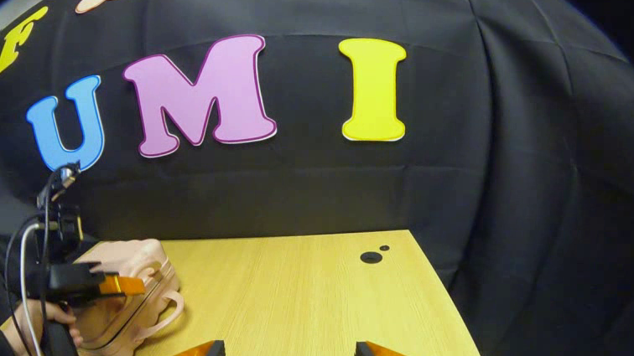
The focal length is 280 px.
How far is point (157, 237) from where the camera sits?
0.755m

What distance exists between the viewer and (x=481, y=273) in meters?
0.714

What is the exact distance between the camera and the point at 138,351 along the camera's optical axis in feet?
1.047

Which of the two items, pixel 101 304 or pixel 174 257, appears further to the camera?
pixel 174 257

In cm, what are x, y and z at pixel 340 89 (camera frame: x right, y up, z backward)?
(6.1, 25.0, -62.7)

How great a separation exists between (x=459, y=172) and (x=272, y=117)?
1.834 feet

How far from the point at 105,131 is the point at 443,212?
1027 millimetres

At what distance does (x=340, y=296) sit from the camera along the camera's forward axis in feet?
1.668

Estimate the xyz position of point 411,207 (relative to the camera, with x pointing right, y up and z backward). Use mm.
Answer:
(282, -88, -760)

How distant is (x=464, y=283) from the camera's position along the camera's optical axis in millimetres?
789

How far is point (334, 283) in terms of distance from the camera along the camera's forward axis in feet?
1.817

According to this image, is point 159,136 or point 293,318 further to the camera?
point 159,136

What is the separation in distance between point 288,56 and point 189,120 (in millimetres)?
294

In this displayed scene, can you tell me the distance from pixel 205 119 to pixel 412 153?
1.758 feet

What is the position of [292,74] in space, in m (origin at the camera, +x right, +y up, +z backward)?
(-0.050, 0.285, -0.602)

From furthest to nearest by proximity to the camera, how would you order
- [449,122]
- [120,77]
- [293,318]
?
[449,122] > [120,77] > [293,318]

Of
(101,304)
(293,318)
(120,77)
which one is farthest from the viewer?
(120,77)

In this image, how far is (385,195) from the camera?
73.9cm

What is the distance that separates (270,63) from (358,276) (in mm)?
605

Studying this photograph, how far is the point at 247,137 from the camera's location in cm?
63.6

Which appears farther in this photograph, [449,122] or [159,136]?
[449,122]

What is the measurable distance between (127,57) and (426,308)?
3.211ft

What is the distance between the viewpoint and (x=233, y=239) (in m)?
0.782
